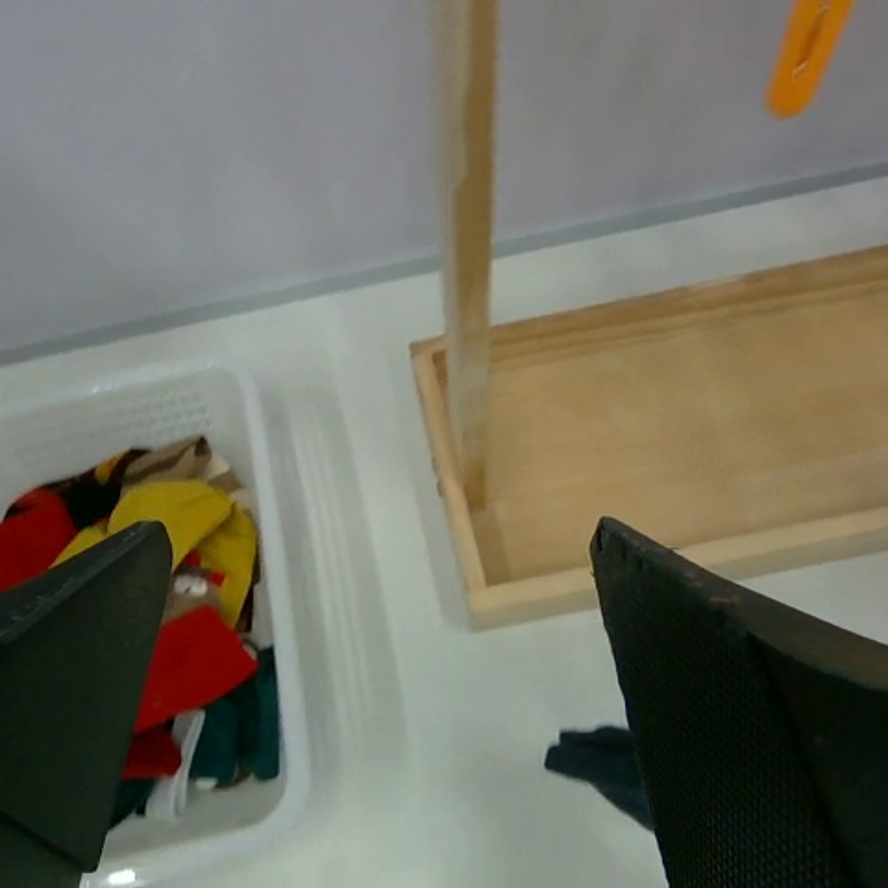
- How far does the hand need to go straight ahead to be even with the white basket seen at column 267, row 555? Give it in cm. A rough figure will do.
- It's 17 centimeters.
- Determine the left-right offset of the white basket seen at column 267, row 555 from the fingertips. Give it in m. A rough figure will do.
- Roughly 0.07 meters left for the white basket seen at column 267, row 555.
